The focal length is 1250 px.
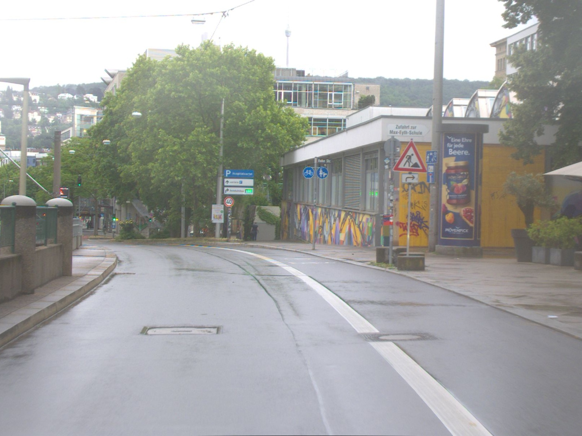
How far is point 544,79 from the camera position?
126 feet

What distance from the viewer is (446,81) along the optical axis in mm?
40910

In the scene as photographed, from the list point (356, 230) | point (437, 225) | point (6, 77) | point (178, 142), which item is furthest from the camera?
point (178, 142)

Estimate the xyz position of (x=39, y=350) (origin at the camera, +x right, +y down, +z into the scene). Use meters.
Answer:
(-2.53, 1.32, 12.54)

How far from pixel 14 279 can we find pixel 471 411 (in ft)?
29.3

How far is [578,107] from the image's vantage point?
38918 mm

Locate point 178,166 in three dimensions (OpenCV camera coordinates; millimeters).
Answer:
(-7099, -3265, 78966)

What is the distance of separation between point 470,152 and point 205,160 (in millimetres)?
41628

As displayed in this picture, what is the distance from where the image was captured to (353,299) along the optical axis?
19.1 meters

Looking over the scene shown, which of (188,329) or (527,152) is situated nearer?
(188,329)

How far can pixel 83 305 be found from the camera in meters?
18.8

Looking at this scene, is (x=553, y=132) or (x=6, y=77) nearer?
(x=6, y=77)

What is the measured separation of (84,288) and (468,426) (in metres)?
11.9

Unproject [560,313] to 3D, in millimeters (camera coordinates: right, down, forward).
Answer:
(3506, 1233, 16203)

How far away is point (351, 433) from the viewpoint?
8113mm

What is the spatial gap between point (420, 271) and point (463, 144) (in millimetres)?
13673

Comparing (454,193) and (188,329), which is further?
(454,193)

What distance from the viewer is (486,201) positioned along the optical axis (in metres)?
39.1

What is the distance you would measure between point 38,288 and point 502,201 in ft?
92.5

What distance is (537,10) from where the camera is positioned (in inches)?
1526

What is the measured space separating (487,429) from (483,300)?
10444 millimetres

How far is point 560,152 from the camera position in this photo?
3899 cm

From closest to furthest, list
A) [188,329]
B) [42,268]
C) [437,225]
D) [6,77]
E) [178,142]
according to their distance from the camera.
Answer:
[188,329], [42,268], [6,77], [437,225], [178,142]
